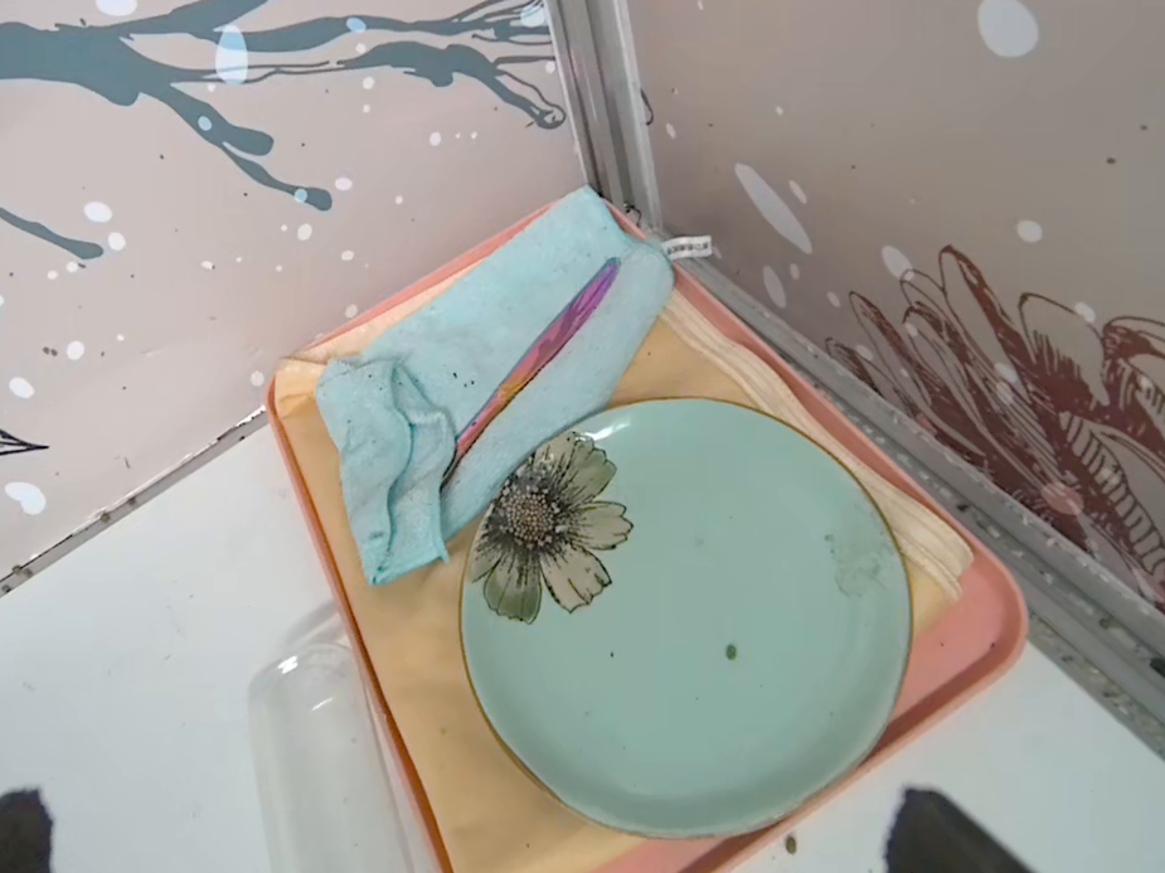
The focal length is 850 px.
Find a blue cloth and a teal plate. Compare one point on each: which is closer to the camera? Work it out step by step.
Blue cloth: at (402, 398), depth ≈ 51.1 cm
Teal plate: at (688, 587), depth ≈ 39.8 cm
Comparison: 39.8 < 51.1
Answer: teal plate
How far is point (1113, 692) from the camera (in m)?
0.35
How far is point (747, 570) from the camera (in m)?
0.40
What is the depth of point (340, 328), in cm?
58.1
